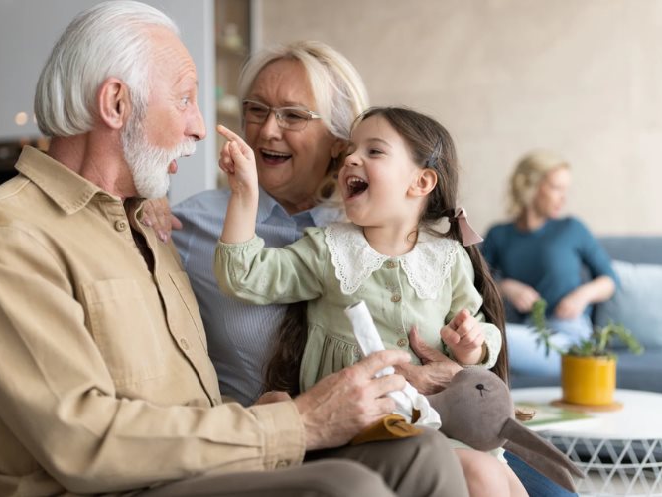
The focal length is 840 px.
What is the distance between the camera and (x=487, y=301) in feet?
6.11

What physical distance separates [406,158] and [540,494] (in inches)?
31.0

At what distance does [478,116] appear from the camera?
535cm

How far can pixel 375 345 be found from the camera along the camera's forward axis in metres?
1.49

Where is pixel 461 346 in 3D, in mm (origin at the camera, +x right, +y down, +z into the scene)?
(254, 191, 1649)

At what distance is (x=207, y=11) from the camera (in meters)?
3.08

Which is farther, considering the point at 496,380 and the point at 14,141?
the point at 14,141

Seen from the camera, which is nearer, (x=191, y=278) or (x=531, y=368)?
(x=191, y=278)

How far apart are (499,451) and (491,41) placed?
4057 millimetres

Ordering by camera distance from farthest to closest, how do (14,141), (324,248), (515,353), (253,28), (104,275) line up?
(253,28) > (14,141) > (515,353) > (324,248) > (104,275)

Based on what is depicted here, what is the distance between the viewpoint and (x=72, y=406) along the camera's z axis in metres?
1.21

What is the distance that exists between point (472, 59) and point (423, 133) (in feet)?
12.2

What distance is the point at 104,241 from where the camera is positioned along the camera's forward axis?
4.78 ft

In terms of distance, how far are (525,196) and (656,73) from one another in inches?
53.3

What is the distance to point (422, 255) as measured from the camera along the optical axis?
5.96ft

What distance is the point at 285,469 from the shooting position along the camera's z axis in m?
1.18

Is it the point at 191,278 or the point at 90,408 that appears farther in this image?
the point at 191,278

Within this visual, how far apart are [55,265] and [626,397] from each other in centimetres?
236

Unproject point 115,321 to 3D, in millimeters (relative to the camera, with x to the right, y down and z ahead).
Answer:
(-352, 119, 1376)

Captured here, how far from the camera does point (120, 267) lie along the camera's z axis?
145cm

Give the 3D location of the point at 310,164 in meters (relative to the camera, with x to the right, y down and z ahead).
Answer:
(-0.05, -0.21, 2.11)

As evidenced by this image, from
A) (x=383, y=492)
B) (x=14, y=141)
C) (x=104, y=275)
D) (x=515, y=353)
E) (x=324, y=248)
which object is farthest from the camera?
(x=14, y=141)

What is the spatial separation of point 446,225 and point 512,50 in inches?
144
